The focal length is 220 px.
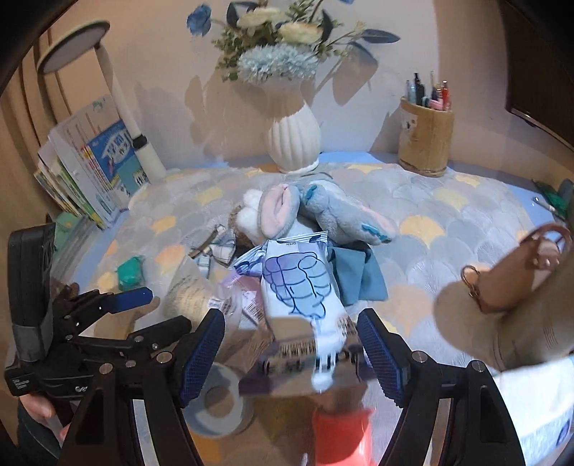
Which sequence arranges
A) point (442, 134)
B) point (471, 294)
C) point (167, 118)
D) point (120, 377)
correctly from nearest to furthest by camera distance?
point (120, 377)
point (471, 294)
point (442, 134)
point (167, 118)

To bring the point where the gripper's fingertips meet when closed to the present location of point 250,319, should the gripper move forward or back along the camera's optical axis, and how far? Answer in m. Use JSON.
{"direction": "forward", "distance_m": 0.059}

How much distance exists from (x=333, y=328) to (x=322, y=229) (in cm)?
10.4

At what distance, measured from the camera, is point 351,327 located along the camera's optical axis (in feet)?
0.402

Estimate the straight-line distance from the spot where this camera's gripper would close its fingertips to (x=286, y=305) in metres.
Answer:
0.007

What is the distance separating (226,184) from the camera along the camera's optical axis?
0.368m

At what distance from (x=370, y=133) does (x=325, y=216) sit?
0.902 ft

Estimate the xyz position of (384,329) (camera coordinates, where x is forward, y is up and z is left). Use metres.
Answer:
(0.090, -0.034, -0.043)

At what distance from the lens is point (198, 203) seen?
346mm

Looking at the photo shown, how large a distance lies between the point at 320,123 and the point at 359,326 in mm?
373

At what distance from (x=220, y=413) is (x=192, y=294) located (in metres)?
0.108

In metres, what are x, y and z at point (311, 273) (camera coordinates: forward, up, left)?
(0.142, -0.013, -0.014)

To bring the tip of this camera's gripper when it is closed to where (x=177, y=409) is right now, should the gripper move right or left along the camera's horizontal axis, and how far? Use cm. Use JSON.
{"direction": "left", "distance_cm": 3.6}

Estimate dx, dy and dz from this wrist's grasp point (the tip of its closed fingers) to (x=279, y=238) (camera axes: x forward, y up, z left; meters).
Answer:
(0.054, 0.050, 0.009)

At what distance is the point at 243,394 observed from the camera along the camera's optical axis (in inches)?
4.42

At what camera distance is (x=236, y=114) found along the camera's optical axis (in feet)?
1.202

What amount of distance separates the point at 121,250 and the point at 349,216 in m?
0.375

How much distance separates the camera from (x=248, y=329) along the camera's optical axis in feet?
0.632

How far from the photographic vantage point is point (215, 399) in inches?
6.02

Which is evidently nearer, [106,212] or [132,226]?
[132,226]

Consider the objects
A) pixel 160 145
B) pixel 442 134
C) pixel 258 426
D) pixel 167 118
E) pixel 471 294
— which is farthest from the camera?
pixel 160 145

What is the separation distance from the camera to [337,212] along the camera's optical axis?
0.603 feet

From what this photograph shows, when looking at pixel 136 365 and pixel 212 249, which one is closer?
pixel 136 365

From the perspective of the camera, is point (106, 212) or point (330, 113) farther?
point (106, 212)

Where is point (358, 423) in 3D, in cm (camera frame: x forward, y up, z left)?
(10.8, -11.1, -4.5)

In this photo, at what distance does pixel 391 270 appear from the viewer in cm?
20.3

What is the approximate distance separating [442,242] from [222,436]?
29.1cm
